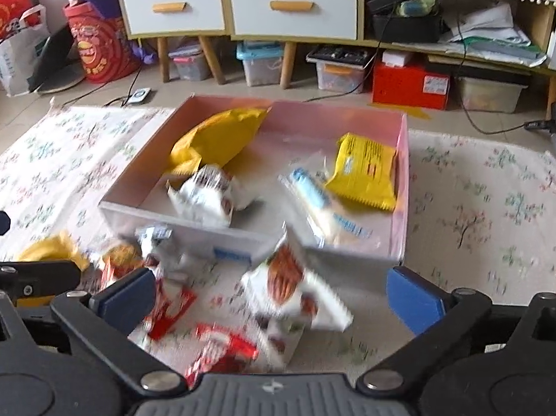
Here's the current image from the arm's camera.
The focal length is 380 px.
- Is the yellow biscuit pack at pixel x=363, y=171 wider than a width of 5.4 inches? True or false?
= False.
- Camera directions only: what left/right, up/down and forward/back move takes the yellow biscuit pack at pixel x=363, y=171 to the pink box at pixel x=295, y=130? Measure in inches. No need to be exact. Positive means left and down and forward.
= +2, -2, +3
